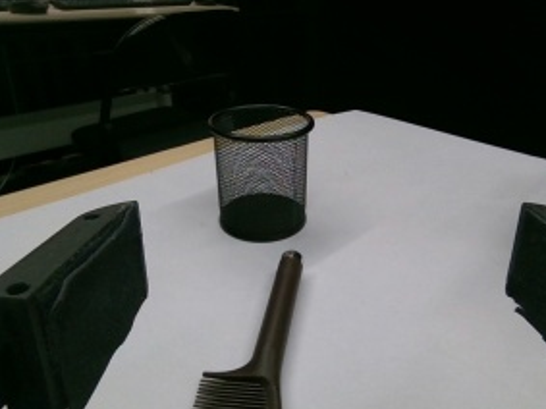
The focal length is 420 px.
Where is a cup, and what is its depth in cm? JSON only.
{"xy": [253, 168], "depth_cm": 33.8}
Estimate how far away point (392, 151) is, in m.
0.57
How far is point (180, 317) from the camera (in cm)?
29.2
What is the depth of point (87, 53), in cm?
153.9
